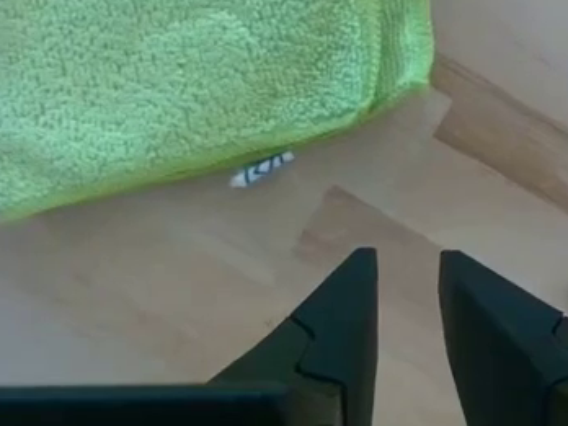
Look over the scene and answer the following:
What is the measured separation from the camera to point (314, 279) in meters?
0.186

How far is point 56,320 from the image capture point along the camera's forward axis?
0.206 m

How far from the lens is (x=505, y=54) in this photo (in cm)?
15.6

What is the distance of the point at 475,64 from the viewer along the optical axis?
0.159m

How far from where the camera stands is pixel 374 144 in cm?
17.1

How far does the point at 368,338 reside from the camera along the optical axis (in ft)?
0.240

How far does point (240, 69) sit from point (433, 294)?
9.8 cm

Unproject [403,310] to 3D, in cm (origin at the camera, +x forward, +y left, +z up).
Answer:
(18.3, -4.2, -3.4)

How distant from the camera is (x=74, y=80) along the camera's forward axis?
175 millimetres

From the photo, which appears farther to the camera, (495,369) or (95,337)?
(95,337)

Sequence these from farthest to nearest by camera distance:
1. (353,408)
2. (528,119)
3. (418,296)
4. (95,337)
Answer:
(95,337) → (418,296) → (528,119) → (353,408)

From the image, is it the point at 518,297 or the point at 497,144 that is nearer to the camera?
the point at 518,297

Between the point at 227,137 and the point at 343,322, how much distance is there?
0.109 meters

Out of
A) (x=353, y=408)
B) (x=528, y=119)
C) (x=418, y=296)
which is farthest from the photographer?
(x=418, y=296)

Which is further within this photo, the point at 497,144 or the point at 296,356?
the point at 497,144

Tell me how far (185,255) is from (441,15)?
117 millimetres

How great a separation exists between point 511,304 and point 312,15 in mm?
113

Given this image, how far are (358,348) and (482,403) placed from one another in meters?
0.029

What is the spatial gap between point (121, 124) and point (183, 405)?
15.2cm

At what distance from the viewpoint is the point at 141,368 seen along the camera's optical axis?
0.205 meters

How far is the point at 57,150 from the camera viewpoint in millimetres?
180

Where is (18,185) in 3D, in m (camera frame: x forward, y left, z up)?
(0.186, 0.084, 0.009)

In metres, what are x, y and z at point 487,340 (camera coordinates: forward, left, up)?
(0.076, -0.030, -0.019)
